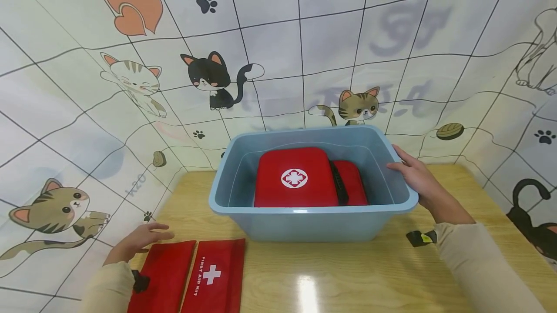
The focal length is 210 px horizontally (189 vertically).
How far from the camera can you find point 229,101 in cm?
55.5

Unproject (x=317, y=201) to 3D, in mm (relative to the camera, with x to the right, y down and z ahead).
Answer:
(95, 110, 464)

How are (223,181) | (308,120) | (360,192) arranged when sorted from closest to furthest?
1. (223,181)
2. (360,192)
3. (308,120)

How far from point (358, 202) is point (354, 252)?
137 mm

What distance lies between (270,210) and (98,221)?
0.422 metres

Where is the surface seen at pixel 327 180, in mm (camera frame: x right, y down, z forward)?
(129, 64, 509)

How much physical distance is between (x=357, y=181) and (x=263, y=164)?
260mm

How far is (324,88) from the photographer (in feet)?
1.694

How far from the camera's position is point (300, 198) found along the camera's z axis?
474 millimetres

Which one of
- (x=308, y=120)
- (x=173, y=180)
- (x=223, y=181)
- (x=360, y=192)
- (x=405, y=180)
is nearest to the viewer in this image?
(x=405, y=180)

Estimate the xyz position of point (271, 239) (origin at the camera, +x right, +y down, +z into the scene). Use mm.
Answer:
(-10, 246, 556)

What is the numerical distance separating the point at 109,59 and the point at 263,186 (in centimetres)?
46.1

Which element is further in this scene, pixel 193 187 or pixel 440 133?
pixel 193 187

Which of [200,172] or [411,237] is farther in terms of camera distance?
[200,172]

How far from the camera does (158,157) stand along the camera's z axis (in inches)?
26.65

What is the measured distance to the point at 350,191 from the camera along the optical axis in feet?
1.759

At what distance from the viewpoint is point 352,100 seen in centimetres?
54.7

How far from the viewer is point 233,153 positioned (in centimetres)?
55.5

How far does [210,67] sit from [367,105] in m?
0.414

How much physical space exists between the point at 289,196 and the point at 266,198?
5.5 centimetres

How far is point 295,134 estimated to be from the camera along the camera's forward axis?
23.19 inches

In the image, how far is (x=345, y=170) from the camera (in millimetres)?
578

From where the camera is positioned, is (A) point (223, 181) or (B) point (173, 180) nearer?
(A) point (223, 181)
